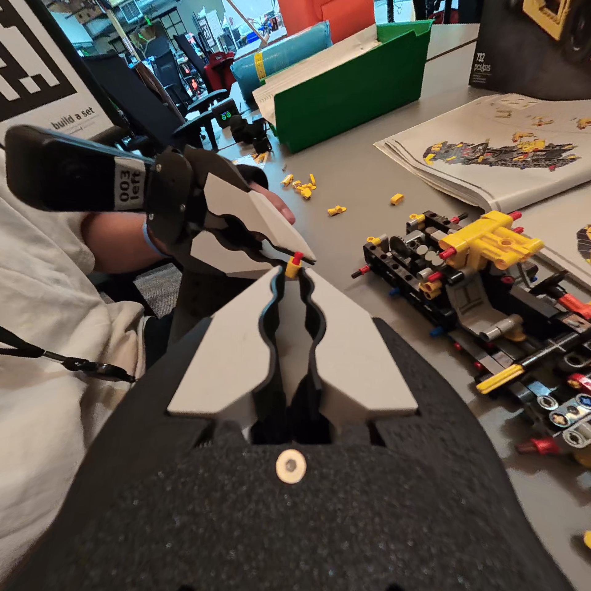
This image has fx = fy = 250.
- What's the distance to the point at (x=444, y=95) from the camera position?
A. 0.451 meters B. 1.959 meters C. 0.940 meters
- A. 0.451 meters
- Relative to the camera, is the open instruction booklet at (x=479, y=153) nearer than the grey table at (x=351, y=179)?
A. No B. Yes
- B. Yes
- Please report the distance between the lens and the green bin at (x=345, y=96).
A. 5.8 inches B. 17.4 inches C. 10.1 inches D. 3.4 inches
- B. 17.4 inches
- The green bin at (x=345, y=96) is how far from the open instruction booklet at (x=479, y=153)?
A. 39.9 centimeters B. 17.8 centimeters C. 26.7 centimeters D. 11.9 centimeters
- C. 26.7 centimeters
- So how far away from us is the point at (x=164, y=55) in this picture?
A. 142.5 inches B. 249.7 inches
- A. 142.5 inches
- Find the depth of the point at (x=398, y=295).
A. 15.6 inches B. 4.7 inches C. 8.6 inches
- C. 8.6 inches
